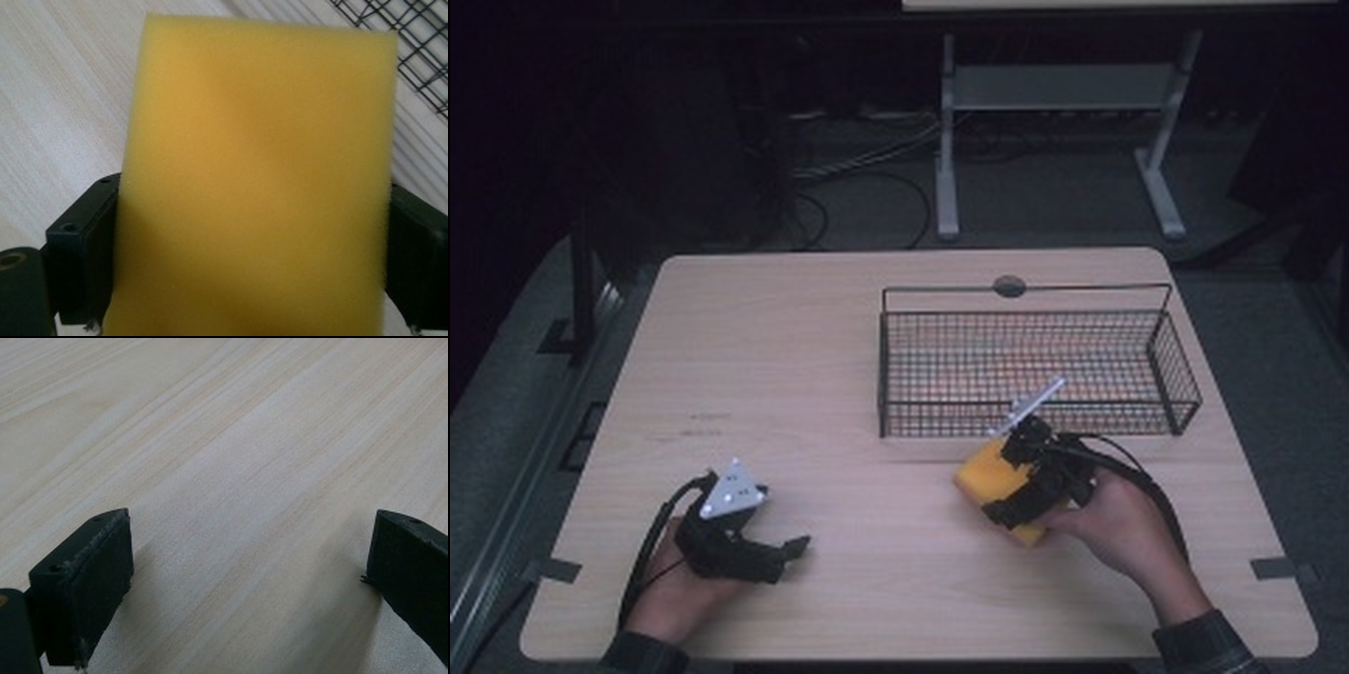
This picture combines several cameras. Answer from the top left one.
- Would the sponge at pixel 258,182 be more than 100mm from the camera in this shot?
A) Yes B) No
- B
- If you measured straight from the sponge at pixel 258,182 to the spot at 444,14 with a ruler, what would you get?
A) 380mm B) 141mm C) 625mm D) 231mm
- B
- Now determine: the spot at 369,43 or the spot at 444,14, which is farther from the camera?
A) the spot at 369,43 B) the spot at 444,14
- B
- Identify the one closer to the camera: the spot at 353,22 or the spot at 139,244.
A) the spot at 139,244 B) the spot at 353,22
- A
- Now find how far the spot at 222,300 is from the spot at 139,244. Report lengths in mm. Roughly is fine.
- 22mm.
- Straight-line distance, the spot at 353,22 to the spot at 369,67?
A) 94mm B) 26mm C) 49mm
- A
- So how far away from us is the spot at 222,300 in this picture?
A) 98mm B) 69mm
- B
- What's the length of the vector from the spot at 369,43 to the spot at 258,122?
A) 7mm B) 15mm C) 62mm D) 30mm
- D
